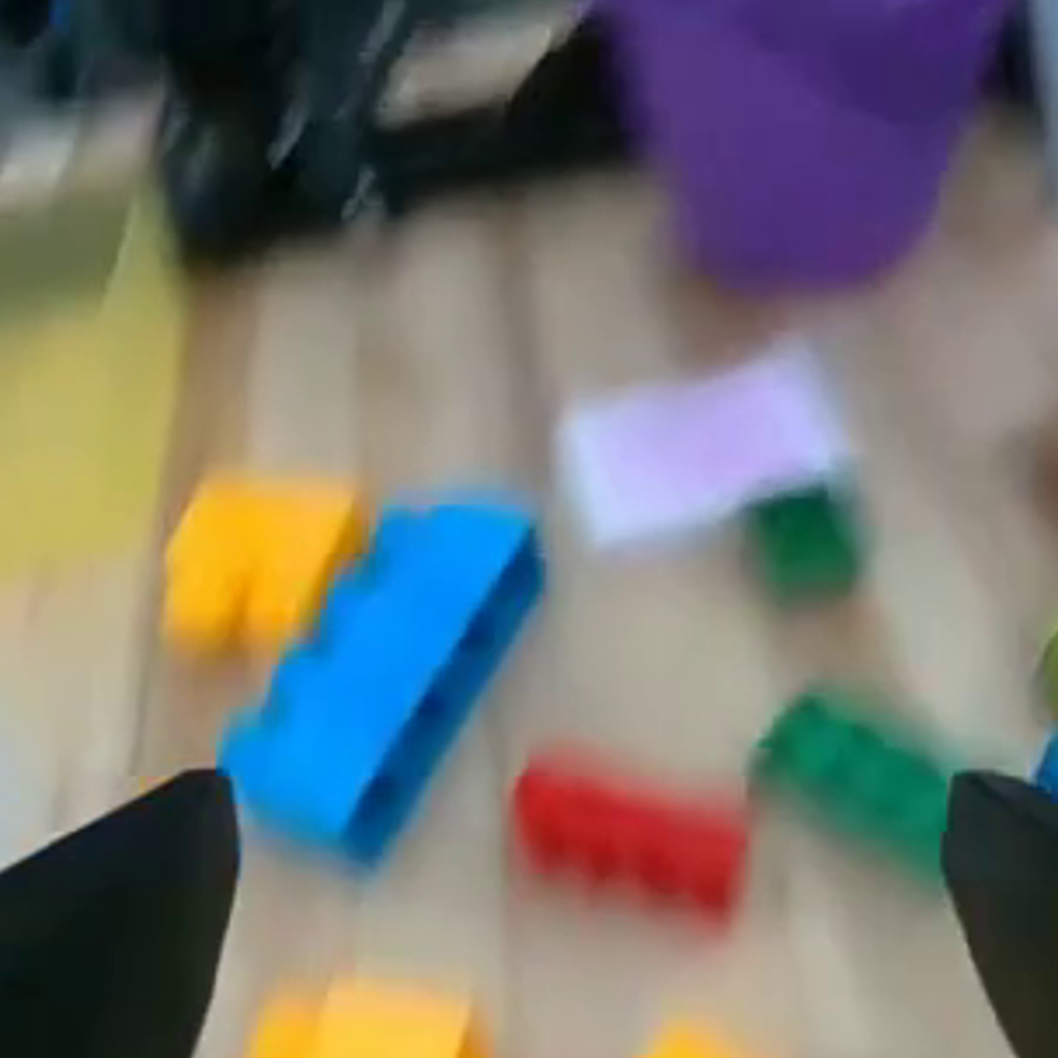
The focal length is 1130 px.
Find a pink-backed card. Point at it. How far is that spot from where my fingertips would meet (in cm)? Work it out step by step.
Where the fingertips would meet: at (605, 830), depth ≈ 11.0 cm
Pink-backed card: at (676, 450), depth ≈ 40.5 cm
Ahead = object depth - fingertip depth = 40.5 - 11.0 = 29.5 cm
Right of the fingertips ≈ 5.3 cm
Down from the fingertips ≈ -8.5 cm
Straight-line distance = √(ahead² + right² + down²) = √(29.5² + 5.3² + (-8.5)²) = 31.2 cm
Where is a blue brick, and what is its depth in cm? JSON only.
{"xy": [342, 739], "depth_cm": 33.9}
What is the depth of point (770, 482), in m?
0.385
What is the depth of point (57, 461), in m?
0.410
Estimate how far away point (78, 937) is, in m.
0.074
